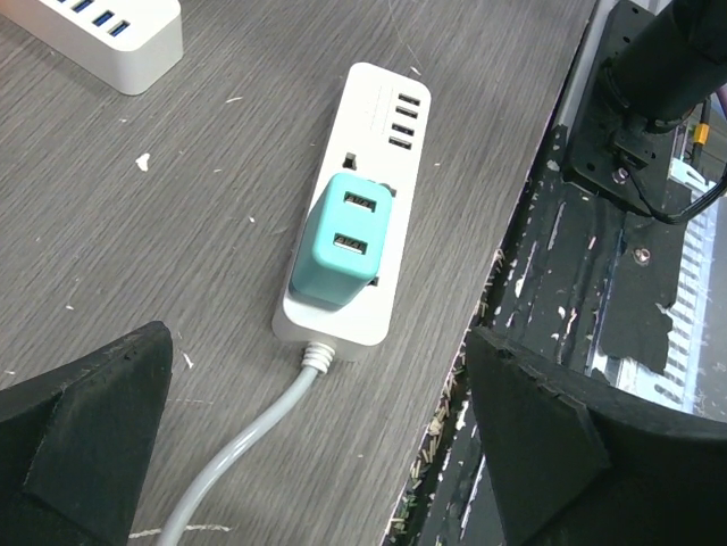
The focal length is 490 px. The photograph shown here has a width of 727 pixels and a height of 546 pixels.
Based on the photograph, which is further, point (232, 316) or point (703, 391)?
point (703, 391)

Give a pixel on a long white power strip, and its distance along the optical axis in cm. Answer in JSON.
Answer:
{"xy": [370, 96], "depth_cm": 26.6}

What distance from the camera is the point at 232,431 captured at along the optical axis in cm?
21.1

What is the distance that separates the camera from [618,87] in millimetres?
352

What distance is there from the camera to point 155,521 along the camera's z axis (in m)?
0.19

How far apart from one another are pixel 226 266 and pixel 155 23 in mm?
129

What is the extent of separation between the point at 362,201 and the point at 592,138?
22.3cm

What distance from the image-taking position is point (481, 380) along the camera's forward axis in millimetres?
137

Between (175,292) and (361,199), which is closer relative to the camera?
(361,199)

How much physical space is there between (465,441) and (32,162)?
251mm

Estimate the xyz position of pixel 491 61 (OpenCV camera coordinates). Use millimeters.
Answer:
(89, -148, 351)

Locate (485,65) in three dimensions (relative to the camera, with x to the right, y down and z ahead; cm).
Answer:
(8.4, -14.4, 34.8)

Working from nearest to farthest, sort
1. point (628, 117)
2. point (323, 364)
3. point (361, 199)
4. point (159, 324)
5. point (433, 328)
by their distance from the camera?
point (159, 324) → point (361, 199) → point (323, 364) → point (433, 328) → point (628, 117)

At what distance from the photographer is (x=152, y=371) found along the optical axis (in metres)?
0.13

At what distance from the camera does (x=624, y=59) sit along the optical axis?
348 millimetres

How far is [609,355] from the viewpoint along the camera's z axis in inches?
11.18

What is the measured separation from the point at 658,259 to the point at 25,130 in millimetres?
369

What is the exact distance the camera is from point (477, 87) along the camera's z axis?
1.109ft
